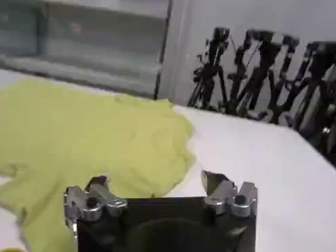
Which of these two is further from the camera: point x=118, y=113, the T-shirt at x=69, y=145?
point x=118, y=113
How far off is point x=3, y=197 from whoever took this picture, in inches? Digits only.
8.6
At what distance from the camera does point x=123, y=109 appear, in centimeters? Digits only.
46.7
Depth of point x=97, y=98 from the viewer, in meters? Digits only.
0.505
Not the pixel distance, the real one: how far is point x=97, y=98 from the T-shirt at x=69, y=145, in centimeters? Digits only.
20.4
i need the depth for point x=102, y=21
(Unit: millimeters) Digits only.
1272
